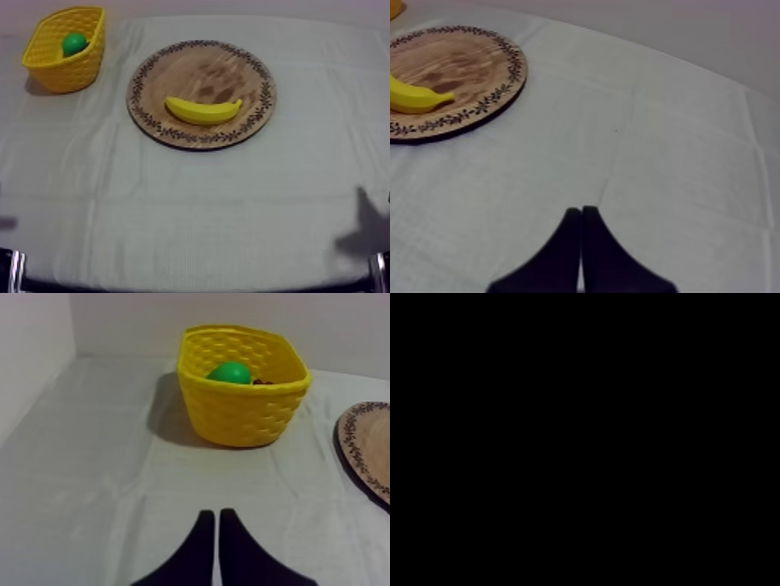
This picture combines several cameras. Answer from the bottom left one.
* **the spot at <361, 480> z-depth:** 37.6 cm
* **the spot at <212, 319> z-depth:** 60.8 cm
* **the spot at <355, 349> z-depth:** 60.4 cm
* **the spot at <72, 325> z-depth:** 63.5 cm
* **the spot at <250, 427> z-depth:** 39.4 cm
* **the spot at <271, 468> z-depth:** 39.9 cm
